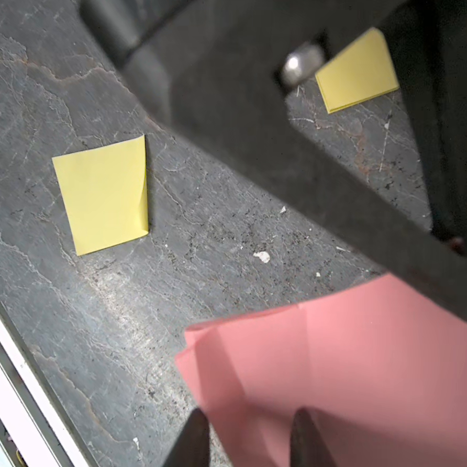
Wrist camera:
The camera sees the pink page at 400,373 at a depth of 8.4 centimetres.
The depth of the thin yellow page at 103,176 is 28.5 centimetres.
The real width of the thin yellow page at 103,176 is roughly 6.5 centimetres.
